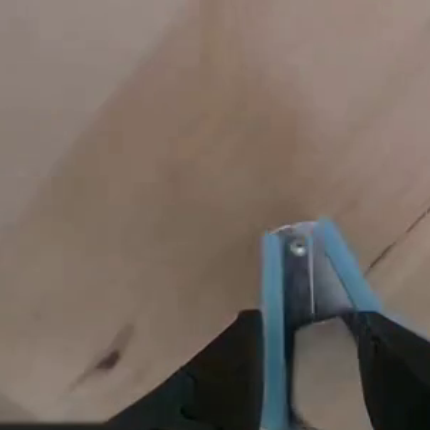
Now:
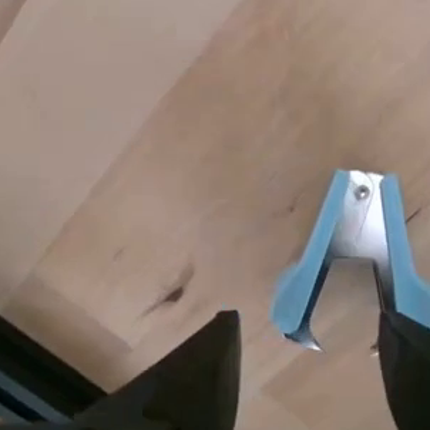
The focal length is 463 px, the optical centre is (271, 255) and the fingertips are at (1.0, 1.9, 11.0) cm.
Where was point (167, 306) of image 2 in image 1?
[100, 374]
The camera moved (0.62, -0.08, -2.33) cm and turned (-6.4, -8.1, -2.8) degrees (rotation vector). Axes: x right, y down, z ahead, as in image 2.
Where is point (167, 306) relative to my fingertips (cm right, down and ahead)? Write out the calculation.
In image 1: (100, 374)
Lens distortion: small
Corrected for the turn = (100, 374) rotated by (6.4, 8.1, 2.8) degrees = (170, 310)
Disparity in y = 310 - 306 = 4 px, too small to triangulate
Depth ≈ 17.4 cm
Right of the camera = (x - centre x) · depth / focal length = (167 - 271) · 17.4 / 463 = -3.9 cm
Down from the camera = (y - centre y) · depth / focal length = (306 - 255) · 17.4 / 463 = 1.9 cm
From the fingertips = (right, down, depth) - fingertips = (-3.9, 1.9, 17.4) - (1.0, 1.9, 11.0) = (-4.9, 0.0, 6.4) cm
Would the fingertips close on that exact spot? no
